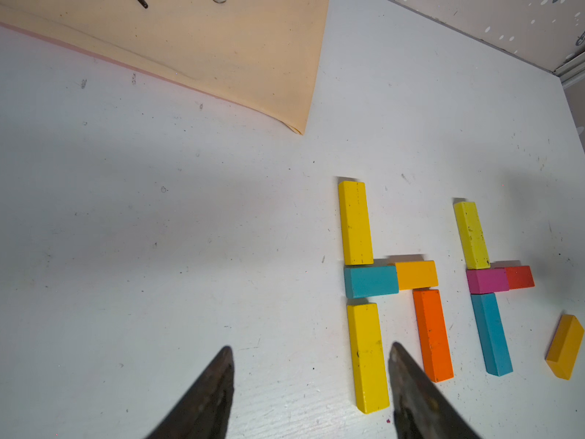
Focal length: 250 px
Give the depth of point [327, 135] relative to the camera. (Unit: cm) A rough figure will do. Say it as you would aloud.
Thirty-one centimetres
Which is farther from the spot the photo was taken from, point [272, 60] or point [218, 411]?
Point [272, 60]
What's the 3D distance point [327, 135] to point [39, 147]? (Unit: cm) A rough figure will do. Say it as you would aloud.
Twenty-seven centimetres
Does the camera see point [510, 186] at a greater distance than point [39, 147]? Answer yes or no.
Yes
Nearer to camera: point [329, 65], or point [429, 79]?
Point [329, 65]
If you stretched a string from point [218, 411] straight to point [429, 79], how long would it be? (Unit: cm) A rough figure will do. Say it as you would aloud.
Fifty centimetres
